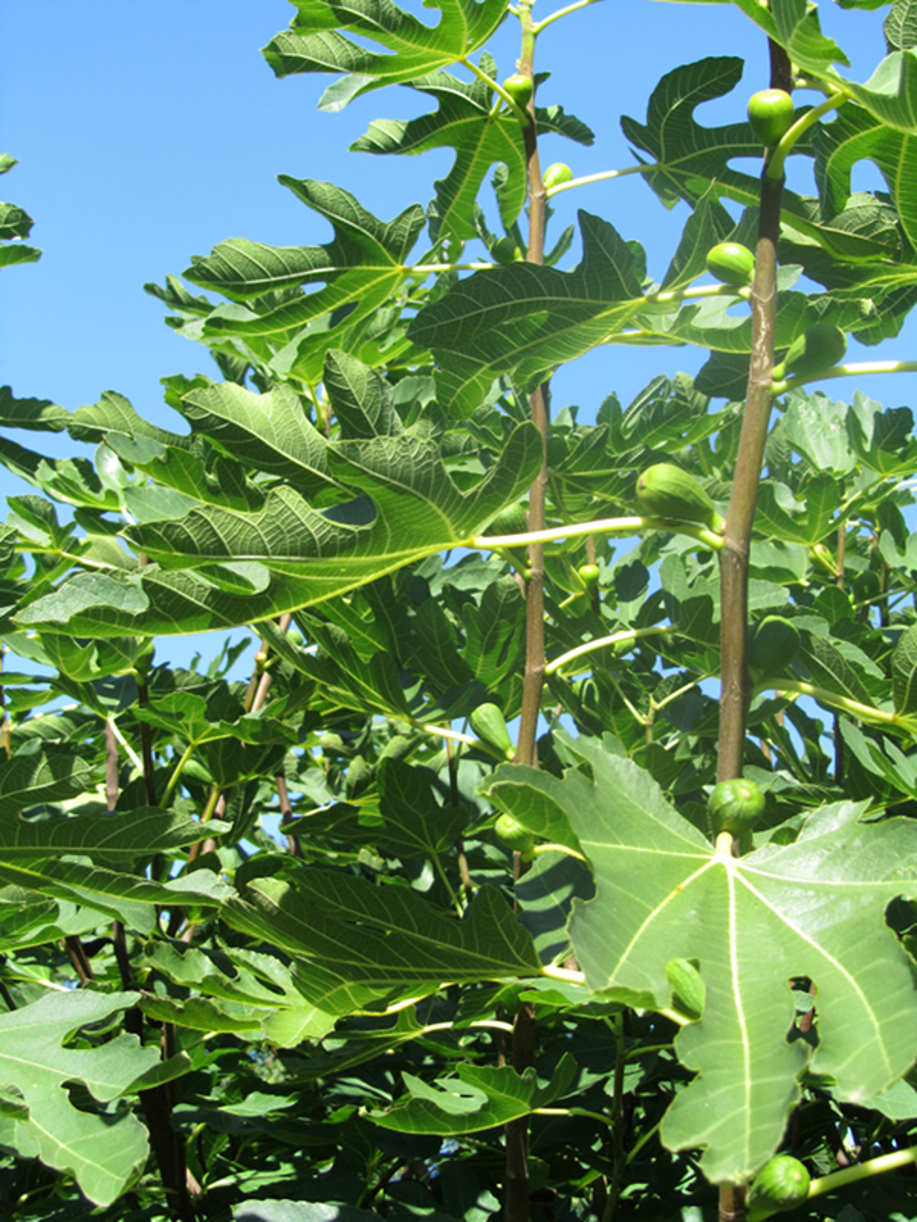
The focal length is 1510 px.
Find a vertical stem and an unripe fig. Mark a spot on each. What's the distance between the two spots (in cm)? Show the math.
Vertical stem: pixel (748, 471), depth ≈ 70.7 cm
Unripe fig: pixel (676, 497), depth ≈ 70.1 cm
Difference across the image ≈ 3.7 cm
Depth difference = 70.7 - 70.1 = 0.6 cm
Distance = sqrt(difference across the image^2 + depth difference^2) = sqrt(3.7^2 + 0.6^2) = 3.7 cm
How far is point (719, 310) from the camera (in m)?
0.828
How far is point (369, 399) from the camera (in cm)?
71.4
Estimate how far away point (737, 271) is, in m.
0.739
